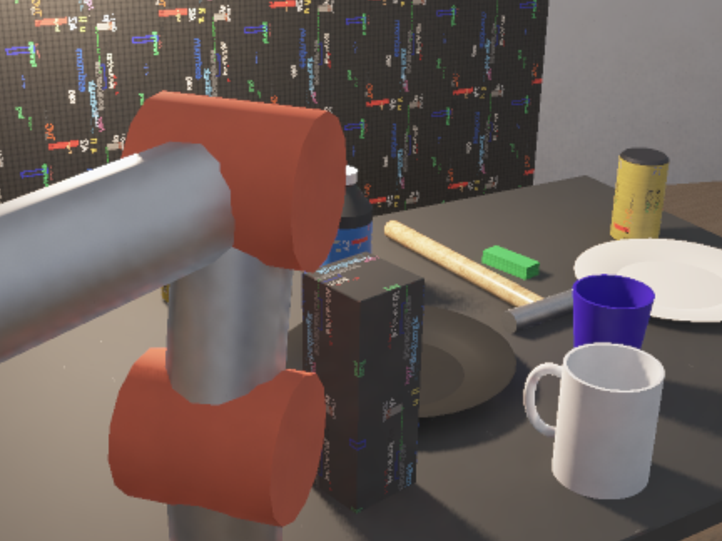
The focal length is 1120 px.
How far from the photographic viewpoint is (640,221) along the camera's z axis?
58.41 inches

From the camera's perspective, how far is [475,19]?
172.6cm

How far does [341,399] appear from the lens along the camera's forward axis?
92.4 centimetres

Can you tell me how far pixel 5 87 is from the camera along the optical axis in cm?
140.9

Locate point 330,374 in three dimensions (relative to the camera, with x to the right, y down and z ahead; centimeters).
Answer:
(-2.5, 8.6, 92.7)

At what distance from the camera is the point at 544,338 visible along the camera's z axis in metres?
1.254

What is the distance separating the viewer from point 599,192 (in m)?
1.695

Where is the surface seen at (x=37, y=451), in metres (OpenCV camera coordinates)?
(-0.293, 0.165, 1.037)

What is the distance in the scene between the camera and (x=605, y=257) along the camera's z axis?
1.439 metres

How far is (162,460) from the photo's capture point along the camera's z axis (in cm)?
71.0

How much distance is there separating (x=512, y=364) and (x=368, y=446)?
0.266 metres
